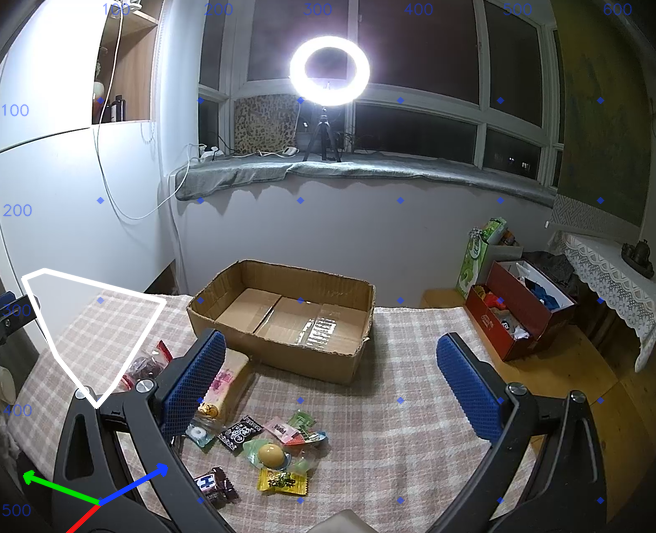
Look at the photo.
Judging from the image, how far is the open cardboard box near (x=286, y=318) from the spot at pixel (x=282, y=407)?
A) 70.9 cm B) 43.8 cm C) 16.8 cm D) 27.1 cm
C
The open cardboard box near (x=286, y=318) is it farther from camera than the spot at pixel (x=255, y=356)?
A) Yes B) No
A
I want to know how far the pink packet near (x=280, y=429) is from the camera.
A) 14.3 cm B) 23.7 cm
B
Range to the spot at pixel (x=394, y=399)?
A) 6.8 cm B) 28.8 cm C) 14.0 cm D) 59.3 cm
B
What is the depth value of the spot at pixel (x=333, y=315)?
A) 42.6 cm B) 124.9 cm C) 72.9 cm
A
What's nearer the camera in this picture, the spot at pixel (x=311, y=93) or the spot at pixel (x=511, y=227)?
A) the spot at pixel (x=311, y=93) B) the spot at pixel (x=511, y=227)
A
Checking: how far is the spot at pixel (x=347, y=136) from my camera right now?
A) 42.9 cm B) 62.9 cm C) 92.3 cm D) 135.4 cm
D
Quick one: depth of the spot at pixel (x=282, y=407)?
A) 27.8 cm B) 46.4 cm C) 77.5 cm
A
